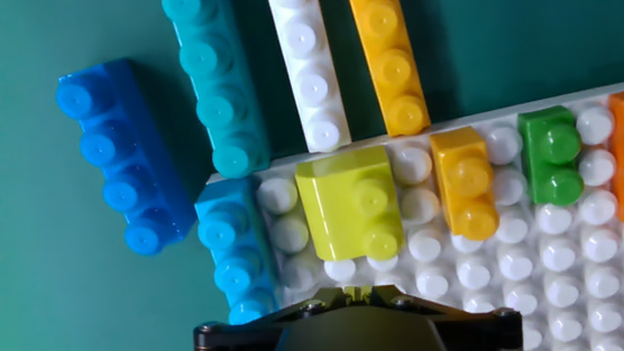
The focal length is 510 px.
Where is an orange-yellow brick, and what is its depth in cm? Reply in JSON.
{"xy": [465, 175], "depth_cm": 31.3}
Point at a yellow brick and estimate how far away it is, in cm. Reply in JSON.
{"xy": [377, 25], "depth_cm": 32.1}
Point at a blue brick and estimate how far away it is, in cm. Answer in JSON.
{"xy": [101, 100], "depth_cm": 30.9}
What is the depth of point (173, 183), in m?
0.362
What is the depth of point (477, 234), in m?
0.324
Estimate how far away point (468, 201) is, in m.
0.327
